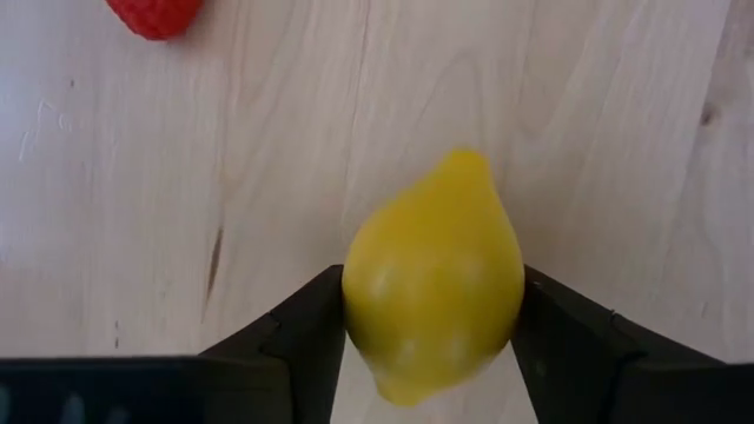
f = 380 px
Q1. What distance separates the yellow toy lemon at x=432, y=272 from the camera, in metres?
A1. 0.075 metres.

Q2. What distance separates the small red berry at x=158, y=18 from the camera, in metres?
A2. 0.108 metres.

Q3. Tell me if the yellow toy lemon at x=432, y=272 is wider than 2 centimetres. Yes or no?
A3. Yes.

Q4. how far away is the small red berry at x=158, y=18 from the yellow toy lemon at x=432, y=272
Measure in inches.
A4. 4.2 inches.

